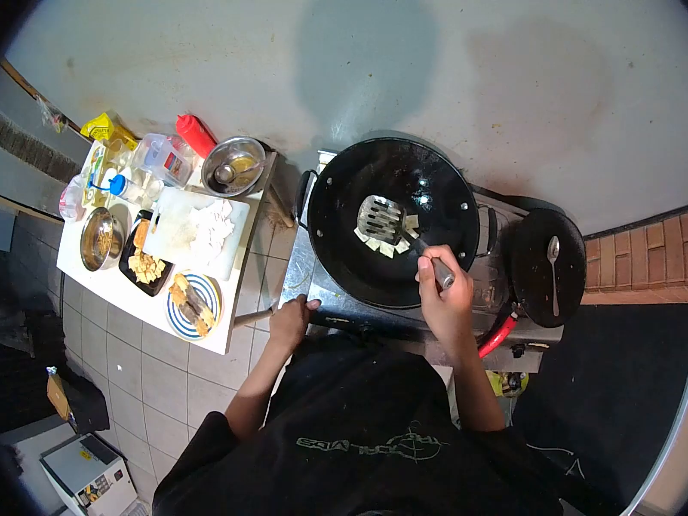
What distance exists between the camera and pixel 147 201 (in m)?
0.679

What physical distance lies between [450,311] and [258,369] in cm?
32.4

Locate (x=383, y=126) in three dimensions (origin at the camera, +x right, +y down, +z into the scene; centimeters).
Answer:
(8.0, -27.4, 50.1)

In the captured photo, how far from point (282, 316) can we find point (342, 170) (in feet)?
0.961

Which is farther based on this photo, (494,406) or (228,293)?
(228,293)

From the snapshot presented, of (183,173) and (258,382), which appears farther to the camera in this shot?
(183,173)

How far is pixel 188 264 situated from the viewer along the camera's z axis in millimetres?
580

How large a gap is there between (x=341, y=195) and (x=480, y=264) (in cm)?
34.7

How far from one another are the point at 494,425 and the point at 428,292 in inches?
10.38

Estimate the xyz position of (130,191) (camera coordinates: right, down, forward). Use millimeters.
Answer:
(-703, -211, 637)

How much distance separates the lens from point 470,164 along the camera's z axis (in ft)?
1.760

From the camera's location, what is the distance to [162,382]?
1.233 meters

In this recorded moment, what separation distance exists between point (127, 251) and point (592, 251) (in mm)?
1545

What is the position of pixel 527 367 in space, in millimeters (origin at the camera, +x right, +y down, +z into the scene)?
(563, 346, 627)

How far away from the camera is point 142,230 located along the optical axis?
0.649 metres

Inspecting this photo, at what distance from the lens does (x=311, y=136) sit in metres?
0.606

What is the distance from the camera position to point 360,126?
52.5 cm

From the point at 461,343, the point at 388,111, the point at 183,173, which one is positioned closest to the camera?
the point at 461,343

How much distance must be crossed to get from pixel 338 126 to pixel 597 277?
3.068ft

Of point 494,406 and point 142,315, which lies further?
point 142,315

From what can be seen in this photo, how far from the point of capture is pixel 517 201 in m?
0.589

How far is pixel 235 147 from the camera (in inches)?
25.74

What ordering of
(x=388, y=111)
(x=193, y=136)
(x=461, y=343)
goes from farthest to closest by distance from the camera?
(x=193, y=136) → (x=388, y=111) → (x=461, y=343)
